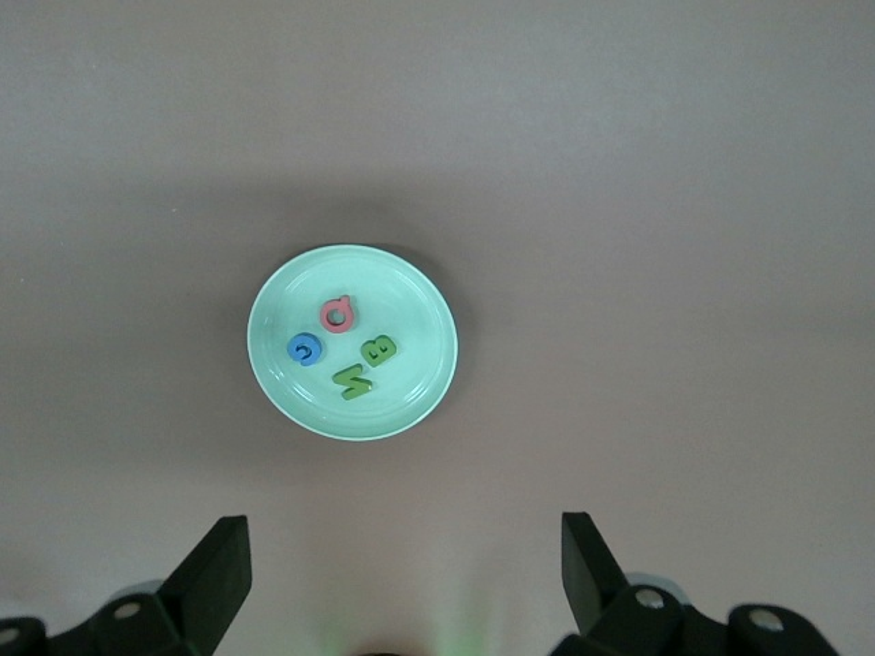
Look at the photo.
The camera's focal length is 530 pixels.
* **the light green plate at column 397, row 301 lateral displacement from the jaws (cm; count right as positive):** -2.7
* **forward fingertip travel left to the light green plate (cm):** 35.2
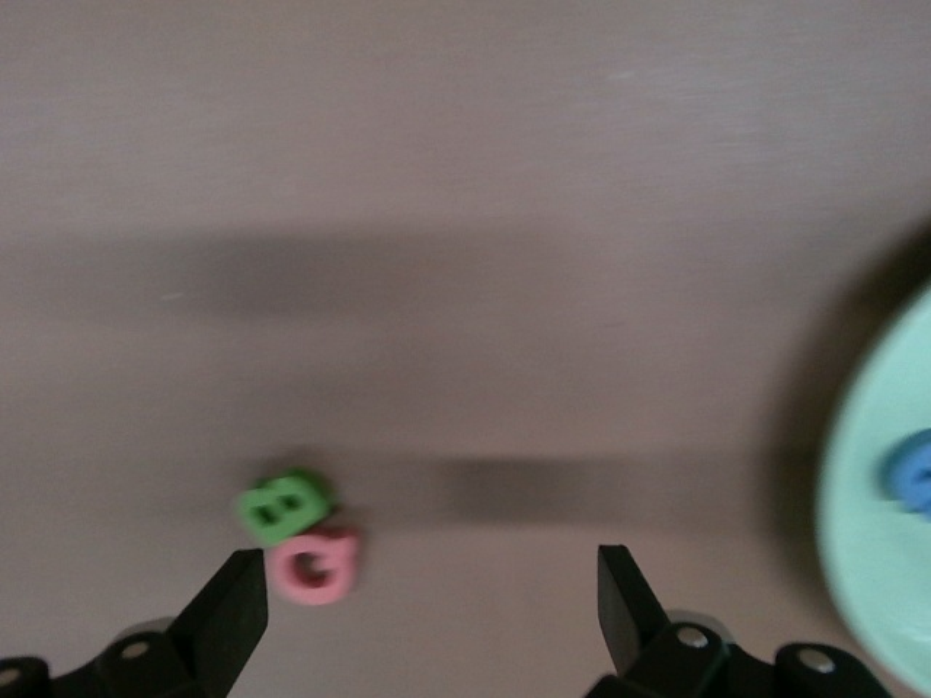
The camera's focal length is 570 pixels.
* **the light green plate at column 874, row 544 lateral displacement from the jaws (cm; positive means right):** 15.8
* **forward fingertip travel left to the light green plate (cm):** 3.4
